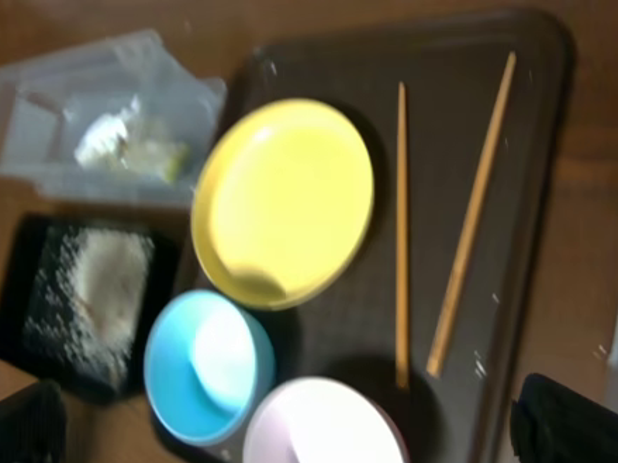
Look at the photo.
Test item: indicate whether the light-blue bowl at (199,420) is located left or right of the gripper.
left
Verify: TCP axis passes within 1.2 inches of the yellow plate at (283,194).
no
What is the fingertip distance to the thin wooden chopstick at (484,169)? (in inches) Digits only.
11.2
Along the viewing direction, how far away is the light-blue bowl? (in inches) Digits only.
15.6
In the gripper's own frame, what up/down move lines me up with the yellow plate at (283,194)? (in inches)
2.1 down
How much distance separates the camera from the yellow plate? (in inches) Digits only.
16.3
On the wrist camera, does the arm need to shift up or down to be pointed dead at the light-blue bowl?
down
